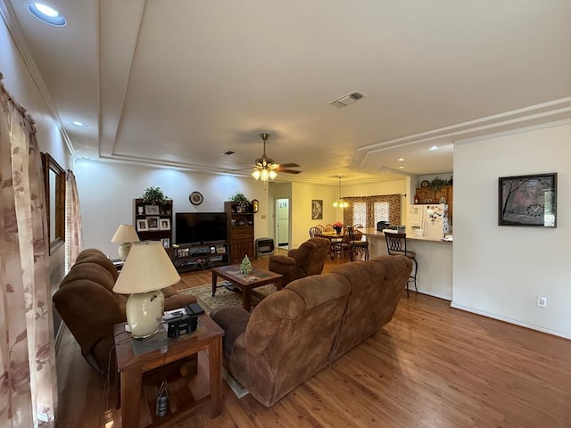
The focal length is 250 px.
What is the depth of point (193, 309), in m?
2.130
